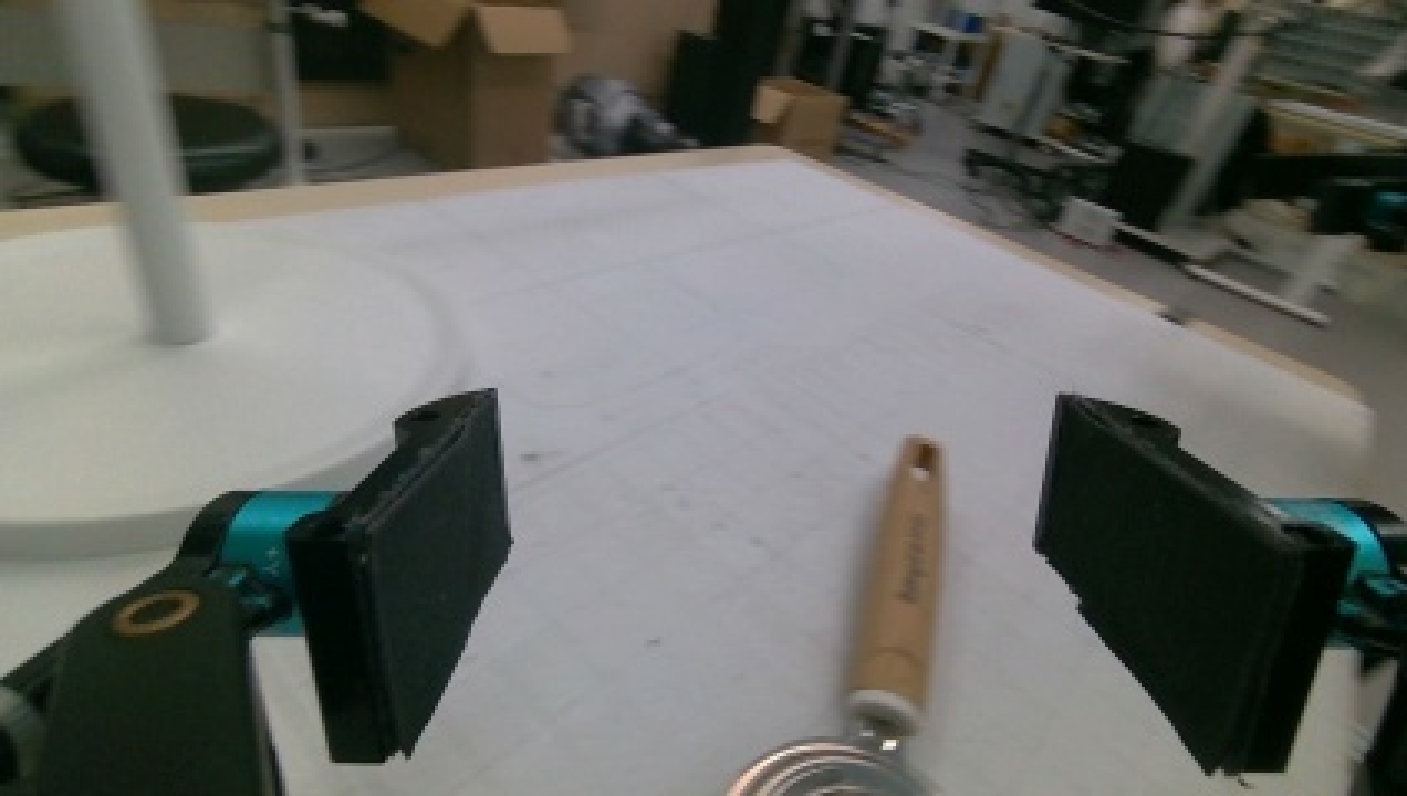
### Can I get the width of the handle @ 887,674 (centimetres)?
~1.9 centimetres.

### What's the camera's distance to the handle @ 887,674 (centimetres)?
~19.8 centimetres.

